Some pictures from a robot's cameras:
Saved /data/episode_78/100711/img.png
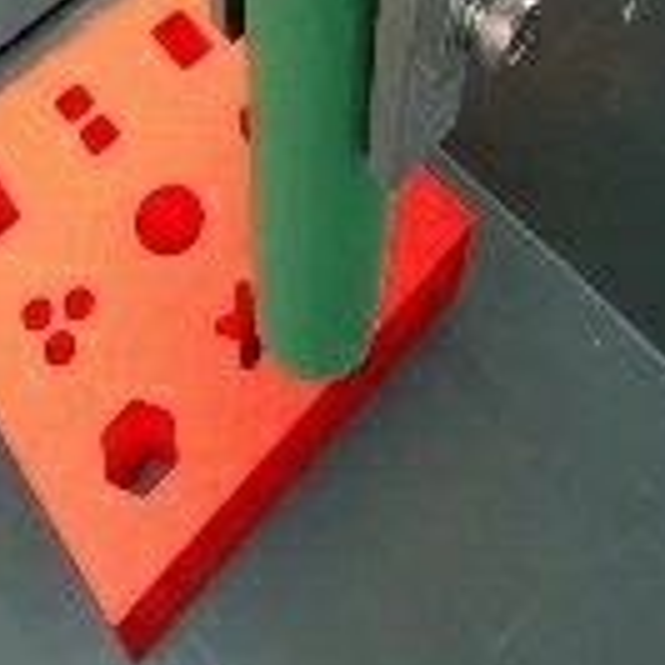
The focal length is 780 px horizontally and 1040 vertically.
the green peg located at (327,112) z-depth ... 13.1 cm.
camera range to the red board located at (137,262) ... 38.7 cm.
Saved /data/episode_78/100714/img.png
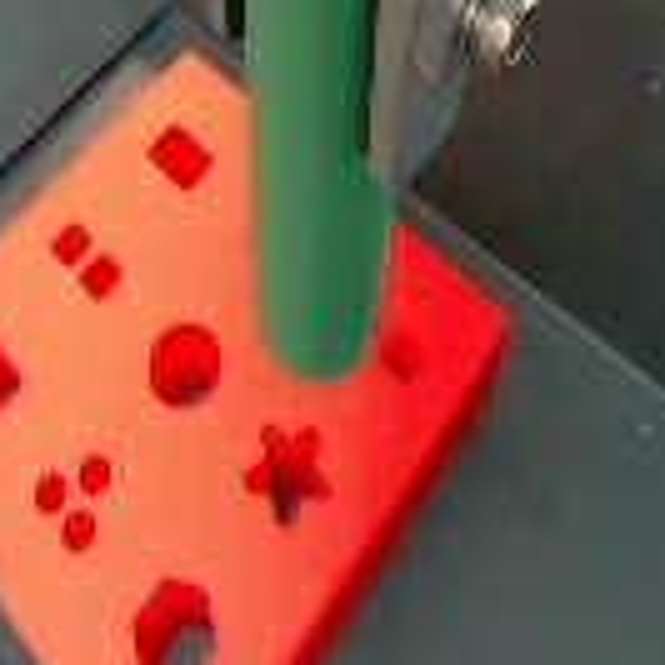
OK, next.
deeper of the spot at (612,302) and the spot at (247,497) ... The spot at (612,302).
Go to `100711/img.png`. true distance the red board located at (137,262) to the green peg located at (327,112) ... 27.4 cm.
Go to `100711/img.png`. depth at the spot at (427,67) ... 11.2 cm.
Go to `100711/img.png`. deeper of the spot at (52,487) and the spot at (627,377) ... The spot at (627,377).
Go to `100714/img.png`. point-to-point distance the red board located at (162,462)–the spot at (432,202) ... 20.9 cm.
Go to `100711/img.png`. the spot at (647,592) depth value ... 38.8 cm.
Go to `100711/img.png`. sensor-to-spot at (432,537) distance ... 39.3 cm.
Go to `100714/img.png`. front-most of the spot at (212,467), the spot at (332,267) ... The spot at (332,267).
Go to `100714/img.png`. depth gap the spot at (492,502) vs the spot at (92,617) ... 7.4 cm.
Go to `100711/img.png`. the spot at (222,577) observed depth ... 38.0 cm.
